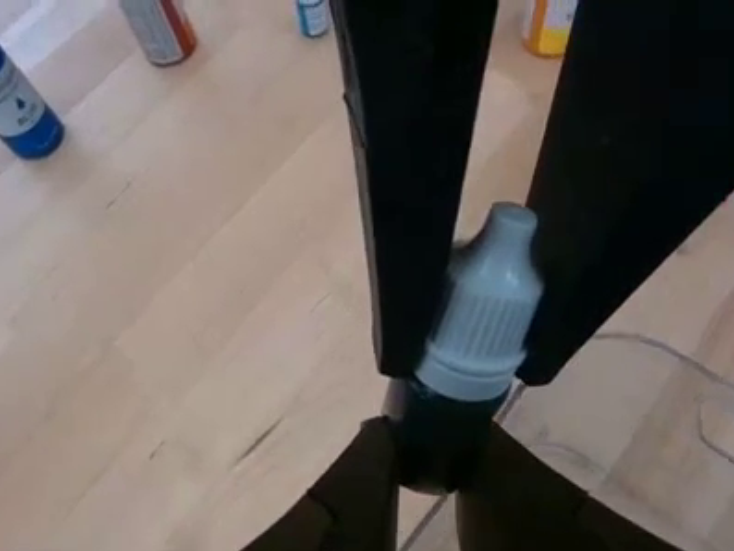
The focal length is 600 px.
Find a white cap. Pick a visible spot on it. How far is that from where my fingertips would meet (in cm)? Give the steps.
Where the fingertips would meet: pixel (404, 443), depth ≈ 11.0 cm
White cap: pixel (474, 359), depth ≈ 8.1 cm
Forward = object depth - fingertip depth = 8.1 - 11.0 = -2.9 cm
Right of the fingertips ≈ 0.7 cm
Down from the fingertips ≈ -1.6 cm
Total distance = √(forward² + right² + down²) = √((-2.9)² + 0.7² + (-1.6)²) = 3.4 cm
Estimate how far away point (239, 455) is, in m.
0.29
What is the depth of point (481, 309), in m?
0.08
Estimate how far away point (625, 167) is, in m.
0.07
